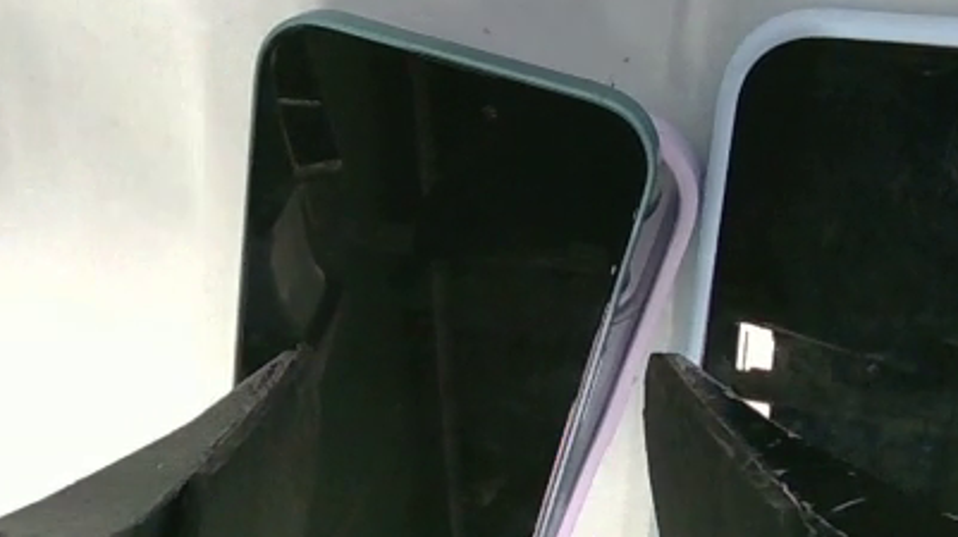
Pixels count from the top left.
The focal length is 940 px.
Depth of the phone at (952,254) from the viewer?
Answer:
0.150 m
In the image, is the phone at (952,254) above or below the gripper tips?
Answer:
above
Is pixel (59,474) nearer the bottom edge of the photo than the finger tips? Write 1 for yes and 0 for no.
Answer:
1
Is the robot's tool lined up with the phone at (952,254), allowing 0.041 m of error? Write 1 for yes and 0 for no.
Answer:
0
